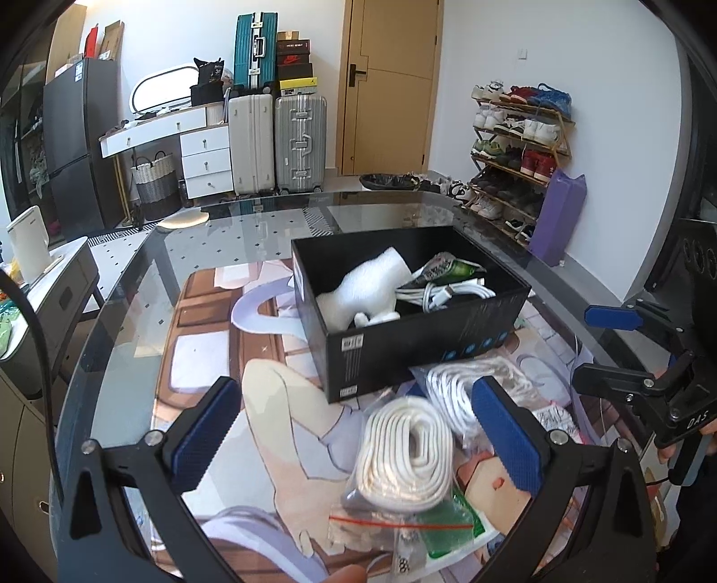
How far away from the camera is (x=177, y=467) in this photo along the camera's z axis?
53mm

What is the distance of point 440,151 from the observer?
2.272 metres

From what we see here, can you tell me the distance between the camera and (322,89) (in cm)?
177.1

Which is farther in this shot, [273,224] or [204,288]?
[273,224]

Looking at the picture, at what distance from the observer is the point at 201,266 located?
327 millimetres

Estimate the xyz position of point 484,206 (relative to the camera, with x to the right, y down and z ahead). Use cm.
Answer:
(89.8, -64.7, 172.7)

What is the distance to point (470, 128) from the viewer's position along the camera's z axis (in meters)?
1.827

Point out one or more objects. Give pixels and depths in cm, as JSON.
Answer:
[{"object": "black box", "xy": [416, 341], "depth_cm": 17.7}, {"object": "counter", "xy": [134, 291], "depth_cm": 27.9}]

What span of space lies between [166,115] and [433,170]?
2.375 m

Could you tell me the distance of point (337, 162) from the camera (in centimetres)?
225.4

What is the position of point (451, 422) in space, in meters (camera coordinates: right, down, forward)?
(0.059, 0.078, 0.153)

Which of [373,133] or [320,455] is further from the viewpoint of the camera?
[373,133]

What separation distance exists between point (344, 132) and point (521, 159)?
1488 millimetres

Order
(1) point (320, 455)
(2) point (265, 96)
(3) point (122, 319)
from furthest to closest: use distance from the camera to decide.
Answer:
(2) point (265, 96) > (3) point (122, 319) > (1) point (320, 455)

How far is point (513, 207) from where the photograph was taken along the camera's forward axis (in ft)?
4.607

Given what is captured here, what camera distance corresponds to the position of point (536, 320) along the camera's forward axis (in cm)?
28.1

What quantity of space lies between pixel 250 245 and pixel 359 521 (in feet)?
1.198

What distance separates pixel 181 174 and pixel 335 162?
1.326 meters
